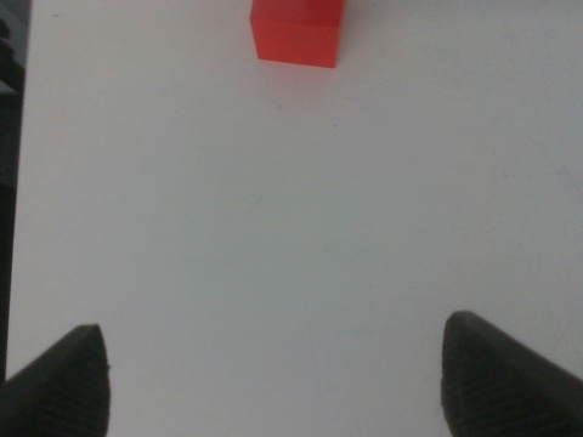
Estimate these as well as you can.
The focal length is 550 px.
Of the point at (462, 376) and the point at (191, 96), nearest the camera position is the point at (462, 376).
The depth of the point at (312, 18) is 301 mm.
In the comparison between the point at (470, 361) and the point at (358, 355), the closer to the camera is the point at (470, 361).
